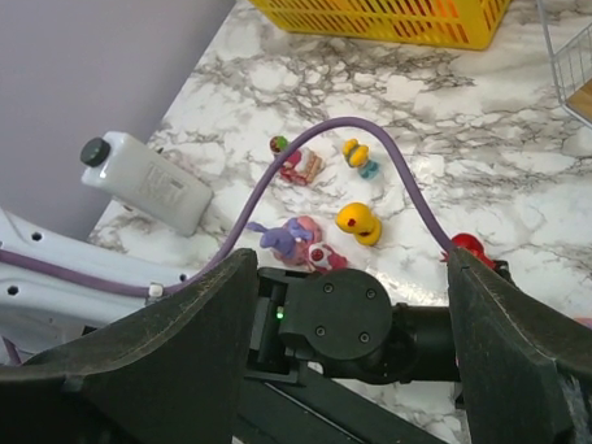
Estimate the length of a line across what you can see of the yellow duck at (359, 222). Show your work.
Real size ≈ 5.4 cm
Edge pixels: (341, 209), (379, 236)
Apparent size = √((379 − 341)² + (236 − 209)²) = 47 px
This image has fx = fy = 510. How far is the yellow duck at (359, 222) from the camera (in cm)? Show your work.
Depth = focal length × real size / apparent size = 510 × 5.4 / 47 = 58.6 cm
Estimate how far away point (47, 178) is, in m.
0.80
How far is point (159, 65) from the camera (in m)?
0.91
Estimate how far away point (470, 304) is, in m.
0.11
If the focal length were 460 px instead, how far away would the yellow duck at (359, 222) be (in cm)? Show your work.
Depth = focal length × real size / apparent size = 460 × 5.4 / 47 = 52.9 cm
